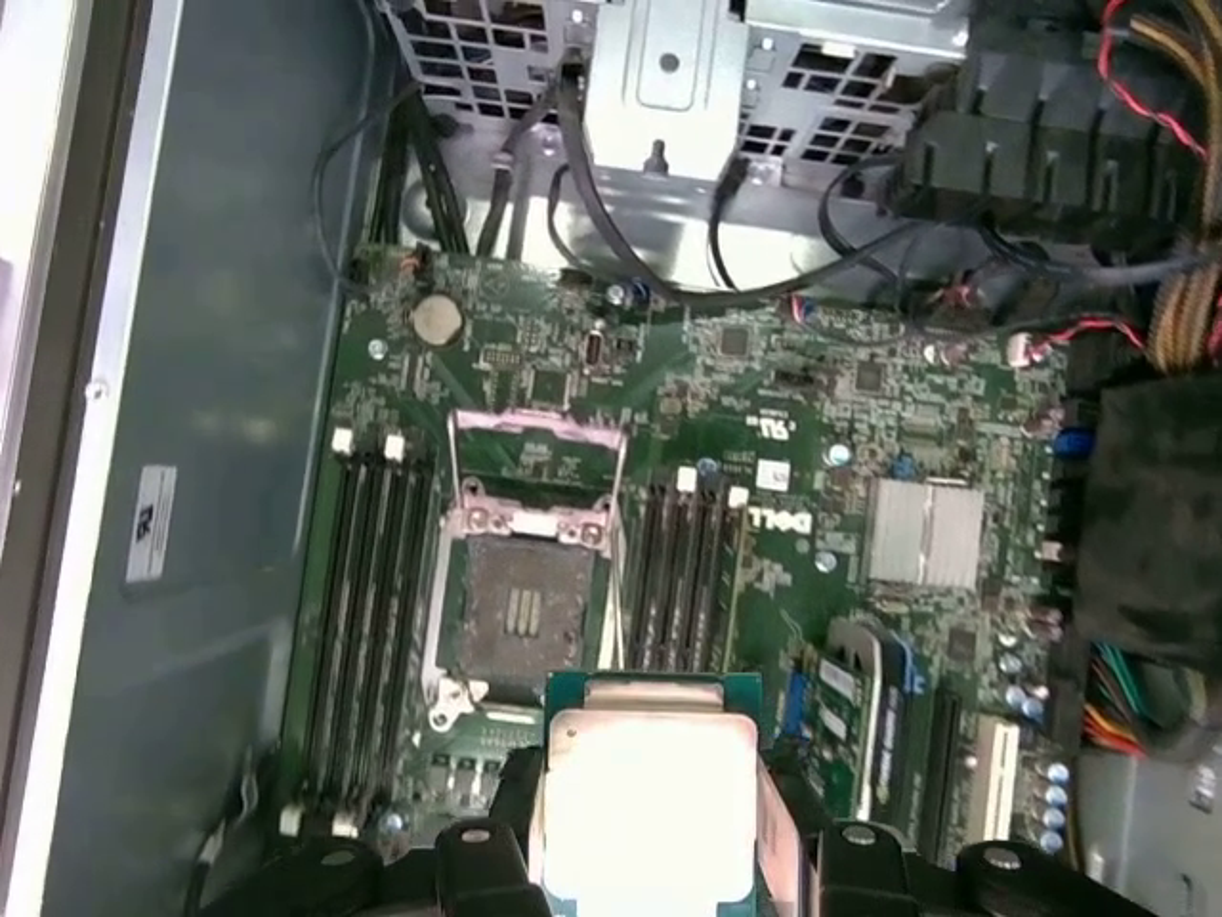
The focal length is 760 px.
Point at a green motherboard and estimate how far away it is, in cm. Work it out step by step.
Location: (749, 491)
Endpoints: (309, 542), (1053, 627)
Apparent size = √((1053 - 309)² + (627 - 542)²) = 749 px
Physical size ≈ 30.7 cm
Distance = focal length · physical size / apparent size = 760 · 30.7 / 749 = 31.2 cm
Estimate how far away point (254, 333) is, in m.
0.244
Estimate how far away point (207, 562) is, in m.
0.232
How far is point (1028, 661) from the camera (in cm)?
31.4
